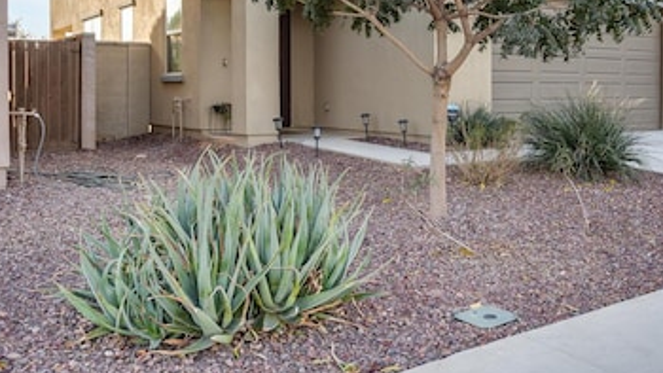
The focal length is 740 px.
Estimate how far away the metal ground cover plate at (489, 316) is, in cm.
437.9
